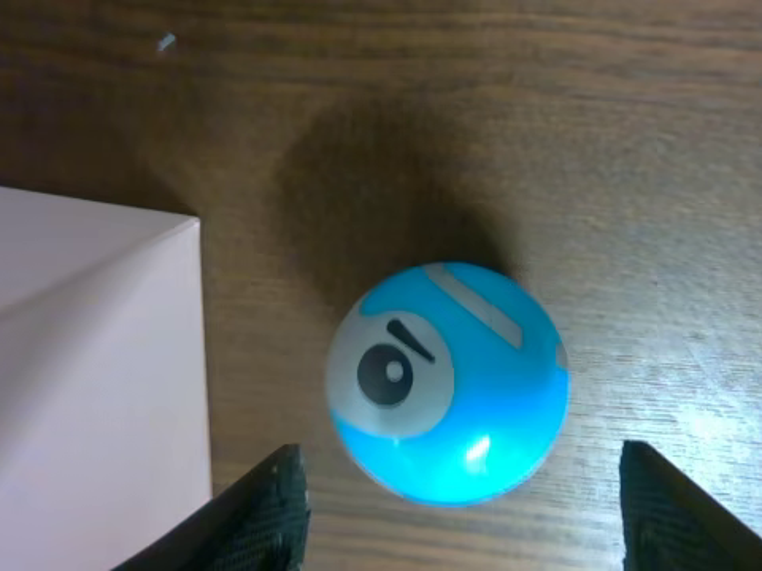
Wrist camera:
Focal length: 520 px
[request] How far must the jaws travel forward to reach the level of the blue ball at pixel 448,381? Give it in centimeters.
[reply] 1.3cm in the pointing direction.
